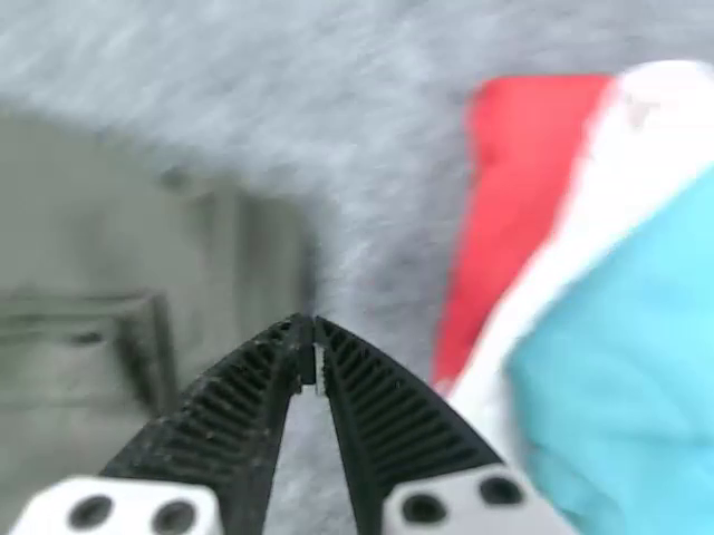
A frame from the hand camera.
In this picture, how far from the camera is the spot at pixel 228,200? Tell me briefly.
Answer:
I'd say 15.2 centimetres.
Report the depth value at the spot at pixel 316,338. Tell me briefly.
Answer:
The spot at pixel 316,338 sits about 12.4 centimetres away.
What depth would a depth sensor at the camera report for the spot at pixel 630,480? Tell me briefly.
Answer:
The camera is 13.0 centimetres from the spot at pixel 630,480.
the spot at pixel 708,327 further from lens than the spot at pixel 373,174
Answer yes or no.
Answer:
No.
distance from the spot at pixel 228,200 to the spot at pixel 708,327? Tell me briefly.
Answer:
Around 13.5 centimetres.
